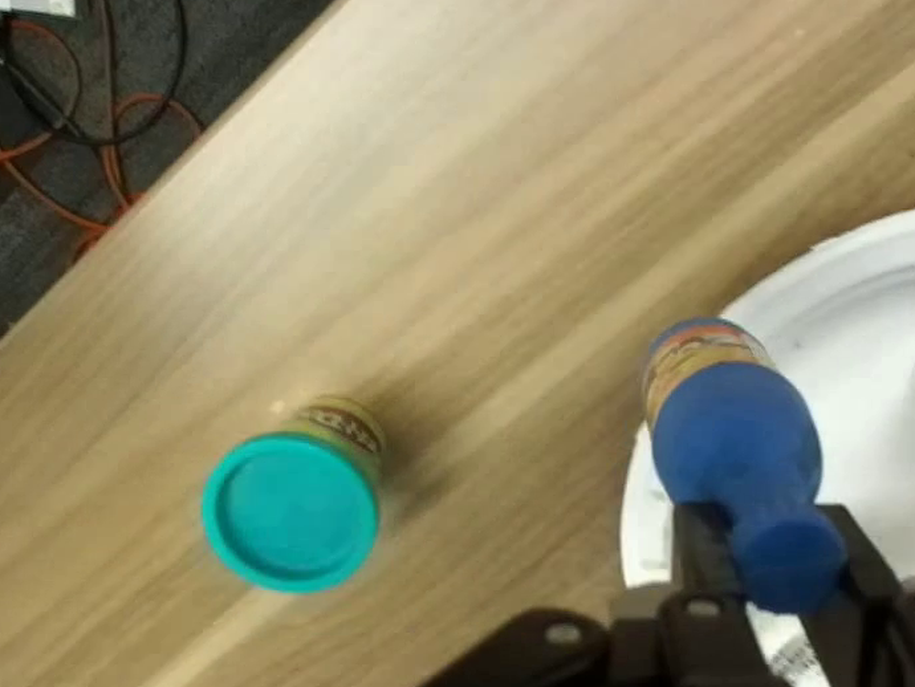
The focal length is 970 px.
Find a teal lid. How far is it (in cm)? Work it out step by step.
Location: (287, 501)
Opposite edges: (229, 453), (350, 574)
Size in pixels = sqrt((350 - 229)^2 + (574 - 453)^2) = 171 px
Real size: about 5.0 cm
Distance from the camera = focal length * real size / size in pixels = 970 * 5.0 / 171 = 28.4 cm
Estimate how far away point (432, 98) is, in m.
0.290
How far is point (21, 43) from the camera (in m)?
1.271
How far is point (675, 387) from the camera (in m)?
0.201
